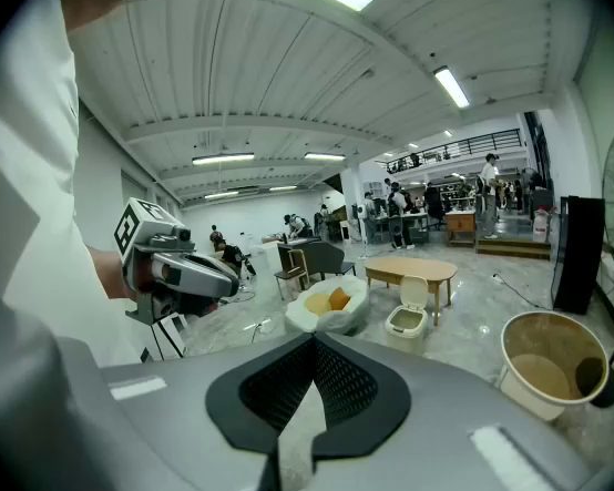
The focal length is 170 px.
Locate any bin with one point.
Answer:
(409, 320)
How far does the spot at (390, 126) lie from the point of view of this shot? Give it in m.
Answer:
From the viewpoint of this photo, the spot at (390, 126) is 3.11 m away.
